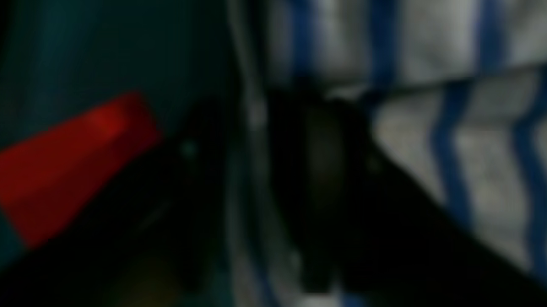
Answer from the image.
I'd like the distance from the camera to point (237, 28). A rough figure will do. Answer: approximately 4 inches
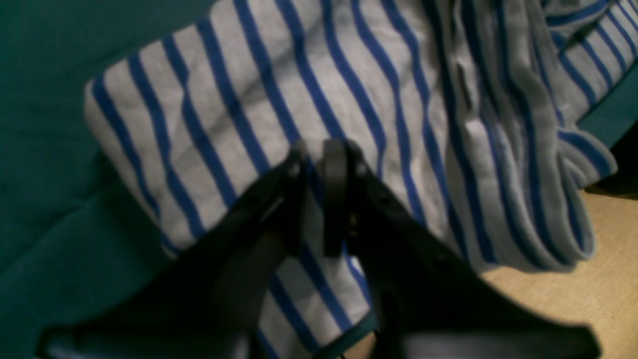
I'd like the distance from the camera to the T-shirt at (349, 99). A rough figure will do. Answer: approximately 5 inches
